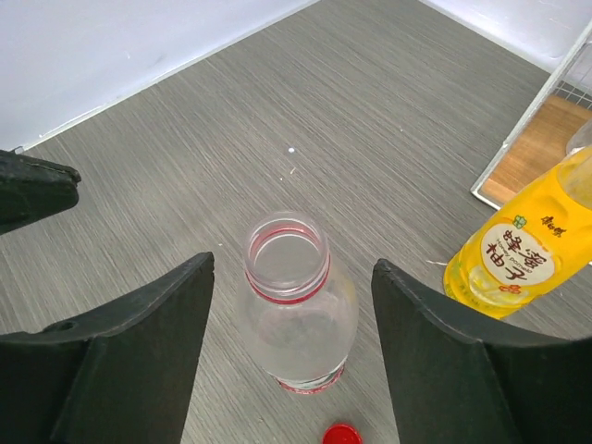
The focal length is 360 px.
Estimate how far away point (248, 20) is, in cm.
60.4
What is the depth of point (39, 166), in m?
0.089
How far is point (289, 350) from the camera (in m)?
0.160
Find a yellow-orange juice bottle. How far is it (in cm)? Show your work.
Position in the image: (533, 244)
Edges: (506, 203), (565, 279)
Apparent size = sqrt((565 - 506)^2 + (279 - 203)^2) = 96 px
Actual size ≈ 6.0 cm
Distance = focal length * actual size / apparent size = 360 * 6.0 / 96 = 22.5 cm
